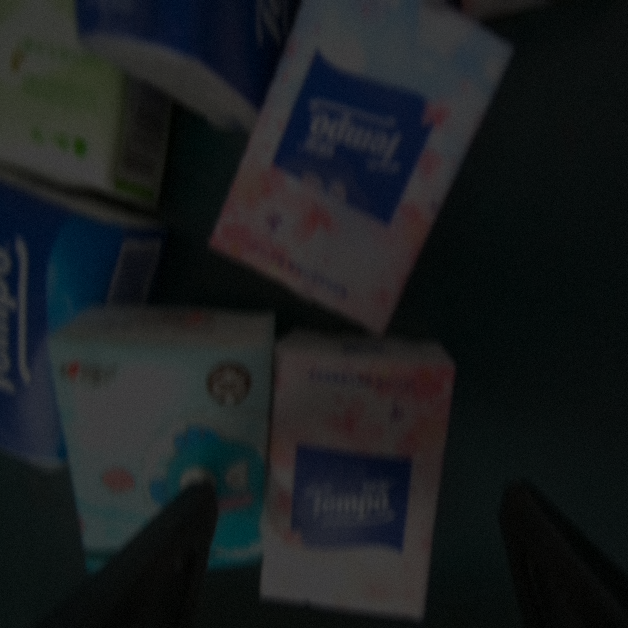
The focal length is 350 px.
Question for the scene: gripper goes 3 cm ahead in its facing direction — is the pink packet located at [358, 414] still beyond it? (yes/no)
no
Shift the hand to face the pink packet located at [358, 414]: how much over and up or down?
left: 0.1 cm; up: 1.9 cm
